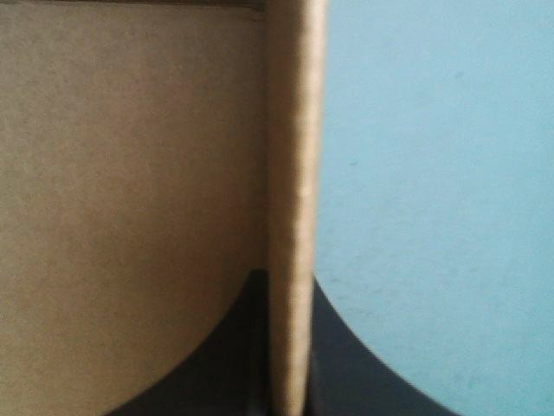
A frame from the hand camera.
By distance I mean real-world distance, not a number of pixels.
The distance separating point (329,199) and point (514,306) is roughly 0.148 m.
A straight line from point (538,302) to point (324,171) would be 0.176 m long.
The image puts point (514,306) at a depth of 0.288 m.
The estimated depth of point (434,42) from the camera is 0.278 m.
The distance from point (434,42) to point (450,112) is 0.046 m.
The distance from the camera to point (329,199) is 0.262 m.
